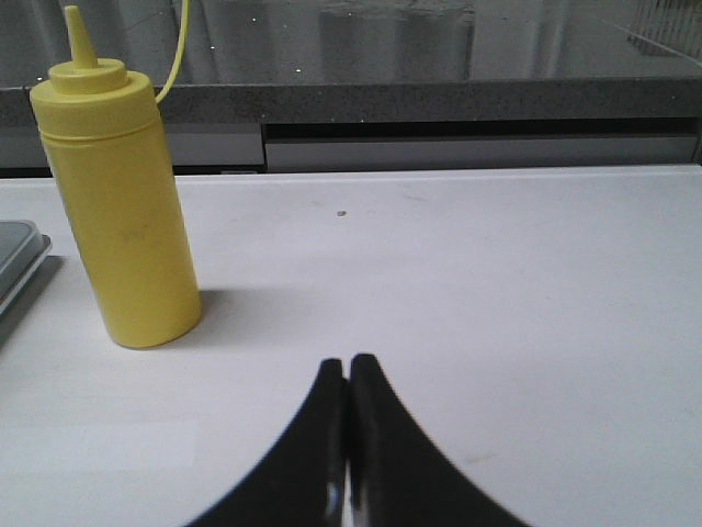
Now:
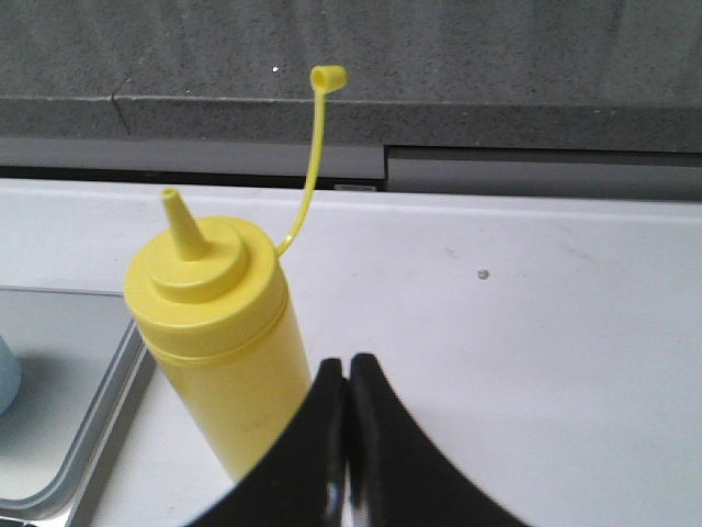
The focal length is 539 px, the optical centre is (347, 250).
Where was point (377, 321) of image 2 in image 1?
[253, 243]
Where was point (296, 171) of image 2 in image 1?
[188, 161]
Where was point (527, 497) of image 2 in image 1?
[367, 328]
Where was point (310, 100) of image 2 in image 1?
[197, 85]
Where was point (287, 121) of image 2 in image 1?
[177, 104]
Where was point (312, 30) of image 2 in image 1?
[201, 55]
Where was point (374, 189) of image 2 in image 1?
[255, 172]
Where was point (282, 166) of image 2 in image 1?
[175, 154]
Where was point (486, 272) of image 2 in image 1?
[344, 212]
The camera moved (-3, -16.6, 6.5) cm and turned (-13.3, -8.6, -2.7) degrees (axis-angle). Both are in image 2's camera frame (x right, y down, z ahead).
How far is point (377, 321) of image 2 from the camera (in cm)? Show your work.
In image 1: (253, 243)
Lens distortion: small
Without the rotation = (253, 243) rotated by (13.3, 8.6, 2.7) degrees = (337, 113)
Disparity in y = 113 - 321 = -208 px
Pixels from centre = 113 - 250 = -137 px
Depth = (focal length * move down - pixels from centre * move ahead) / disparity = (539 * (-16.6) - (-137) * 6.5) / (-208) = (-8947.4 - (-890.5)) / (-208) = -8056.9 / (-208) = 38.7 cm
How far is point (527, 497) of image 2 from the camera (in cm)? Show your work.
In image 1: (367, 328)
Lens distortion: small
Without the rotation = (367, 328) rotated by (13.3, 8.6, 2.7) degrees = (448, 205)
Disparity in y = 205 - 497 = -292 px
Pixels from centre = 205 - 250 = -45 px
Depth = (focal length * move down - pixels from centre * move ahead) / disparity = (539 * (-16.6) - (-45) * 6.5) / (-292) = (-8947.4 - (-292.5)) / (-292) = -8654.9 / (-292) = 29.6 cm
